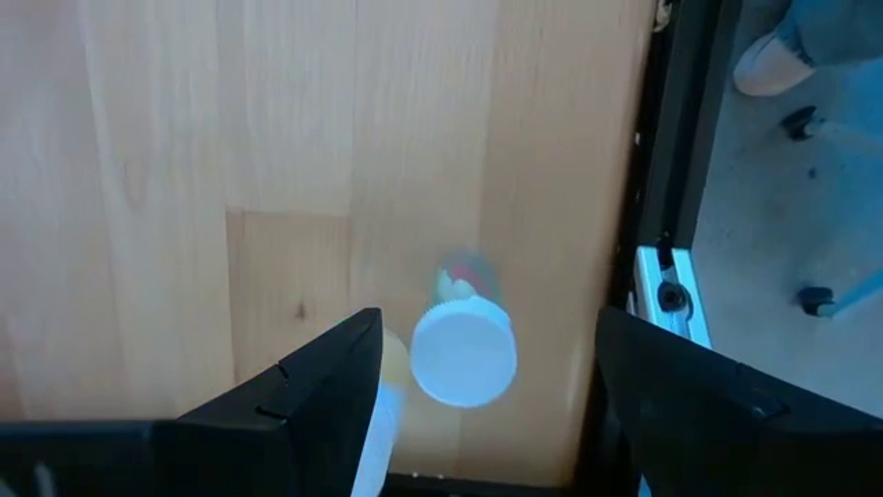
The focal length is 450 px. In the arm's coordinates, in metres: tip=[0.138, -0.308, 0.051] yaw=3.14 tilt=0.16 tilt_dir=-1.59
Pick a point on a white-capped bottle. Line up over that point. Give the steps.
White-capped bottle: pixel (464, 354)
Going straight down, the gripper lands at: (486, 329)
Offset right in the image ≈ -0.006 m
Offset up in the image ≈ -0.006 m
Image right, in the arm's axes = (cos(yaw), sin(yaw)) = (cos(3.14), sin(3.14)) = (-1.000, 0.002)
Image up, in the arm's axes = (-sin(yaw), cos(yaw)) = (-0.002, -1.000)
Move = offset right × image right + offset up × image up = -0.006 × (-1.000, 0.002) + (-0.006) × (-0.002, -1.000) = (0.006, 0.006) m
New position = tip + move = (0.138, -0.308) + (0.006, 0.006) = (0.144, -0.302) m
Length of the move = √(0.006² + 0.006²) = 0.008 m
Lined up already (within 0.02 m)? 0.008 < 0.02, so yes
